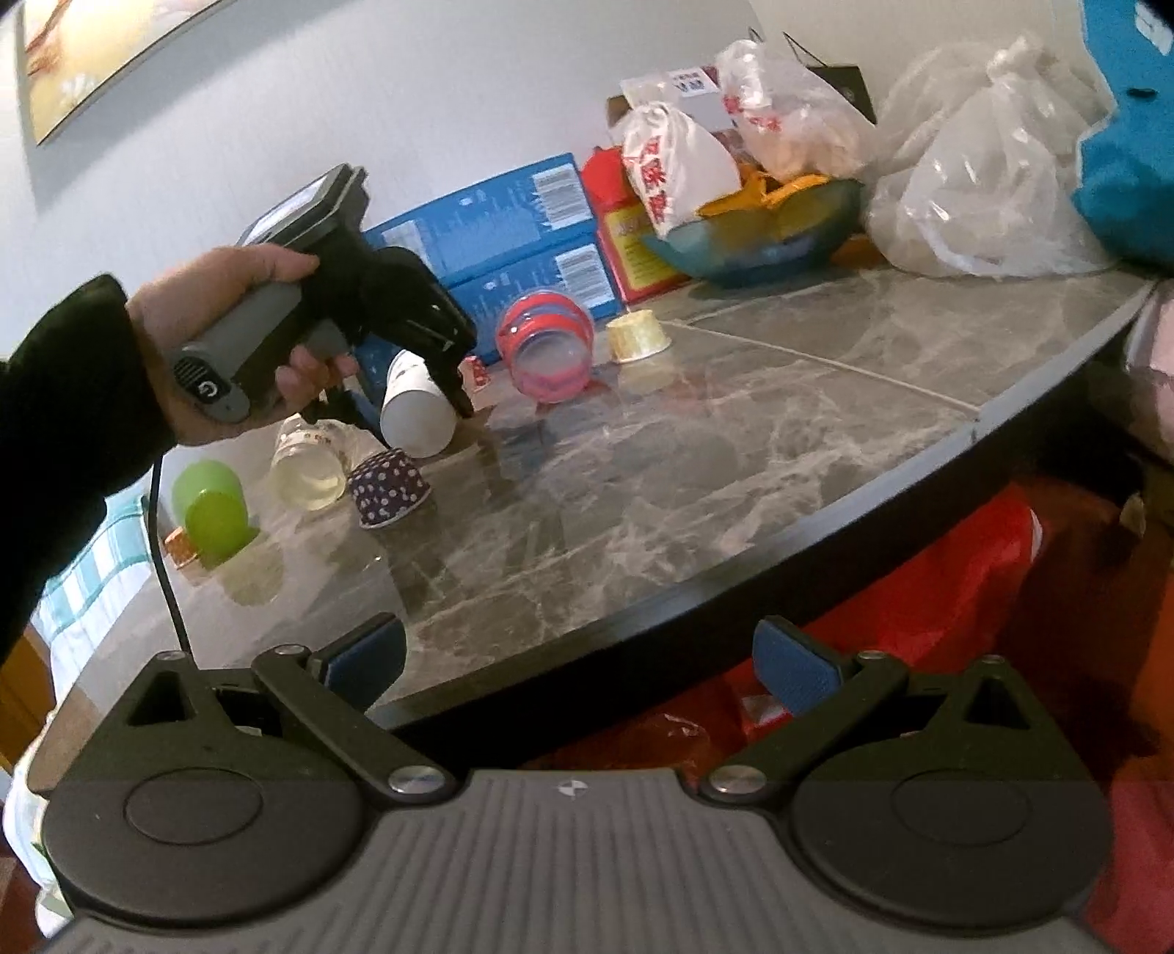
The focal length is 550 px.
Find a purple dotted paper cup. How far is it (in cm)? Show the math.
Location: (385, 485)
Endpoints: (367, 459), (402, 516)
Span in pixels = √((402 − 367)² + (516 − 459)²) = 67 px
Real span ≈ 3.7 cm
Depth = focal length × real span / span in pixels = 550 × 3.7 / 67 = 30.4 cm
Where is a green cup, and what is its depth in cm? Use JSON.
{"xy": [210, 508], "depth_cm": 35.7}
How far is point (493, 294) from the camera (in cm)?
58.5
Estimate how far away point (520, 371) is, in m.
0.353
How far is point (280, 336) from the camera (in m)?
0.223
